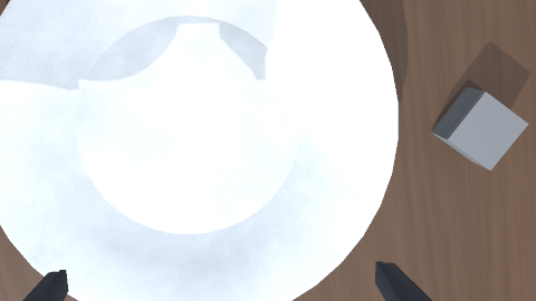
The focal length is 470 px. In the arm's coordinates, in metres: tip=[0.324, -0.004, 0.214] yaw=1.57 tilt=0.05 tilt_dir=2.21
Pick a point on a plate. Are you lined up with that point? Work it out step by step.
Plate: at (184, 119)
Where the gripper would land: (206, 143)
Gap right in the picture ≈ -0.011 m
Gap up in the picture ≈ 0.014 m
Picture right, in the arm's axes = (cos(yaw), sin(yaw)) = (cos(1.57), sin(1.57)) = (0.001, 1.000)
Picture up, in the arm's axes = (-sin(yaw), cos(yaw)) = (-1.000, 0.001)
Move = gap right × picture right + gap up × picture up = -0.011 × (0.001, 1.000) + 0.014 × (-1.000, 0.001) = (-0.014, -0.011) m
Goal = tip + move = (0.324, -0.004) + (-0.014, -0.011) = (0.310, -0.015) m
Length of the move = √((-0.014)² + (-0.011)²) = 0.018 m
Lined up (within 0.02 m)? 0.018 < 0.02, so yes
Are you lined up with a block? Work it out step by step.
Block: at (479, 127)
Where the gripper would land: (206, 143)
Gap right in the picture ≈ 0.145 m
Gap up in the picture ≈ 0.007 m
Picture right, in the arm's axes = (cos(yaw), sin(yaw)) = (cos(1.57), sin(1.57)) = (0.001, 1.000)
Picture up, in the arm's axes = (-sin(yaw), cos(yaw)) = (-1.000, 0.001)
Move = gap right × picture right + gap up × picture up = 0.145 × (0.001, 1.000) + 0.007 × (-1.000, 0.001) = (-0.007, 0.145) m
Goal = tip + move = (0.324, -0.004) + (-0.007, 0.145) = (0.317, 0.141) m
Length of the move = √((-0.007)² + 0.145²) = 0.145 m
Lined up (within 0.02 m)? 0.145 ≥ 0.02, so no
